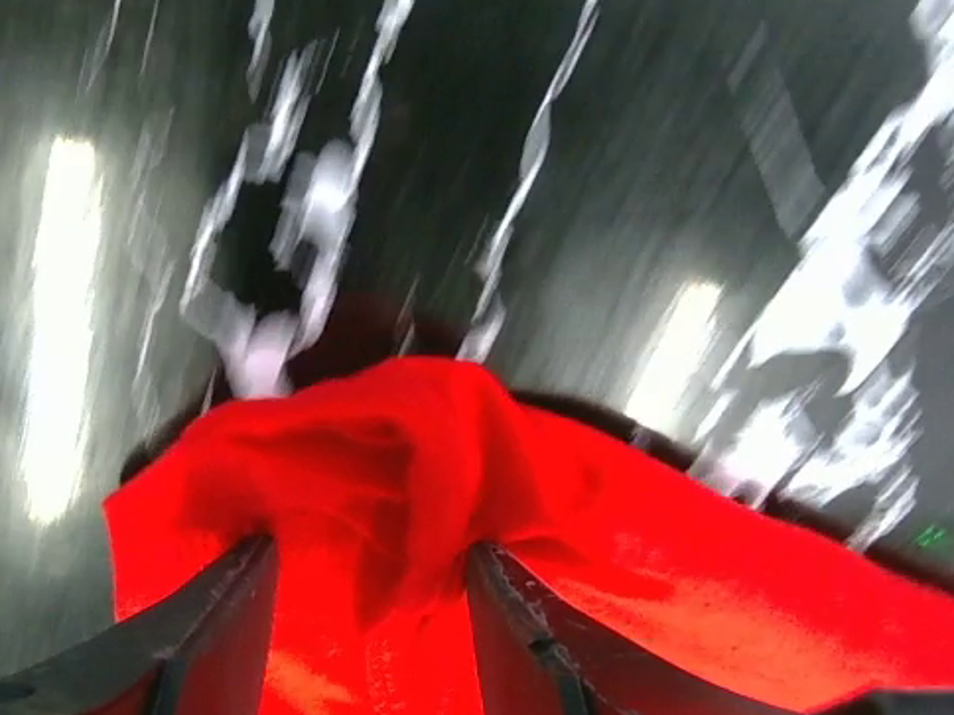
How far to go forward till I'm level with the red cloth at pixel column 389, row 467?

That'd be 0.3 in.

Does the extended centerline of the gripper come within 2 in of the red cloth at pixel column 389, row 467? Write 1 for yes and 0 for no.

1

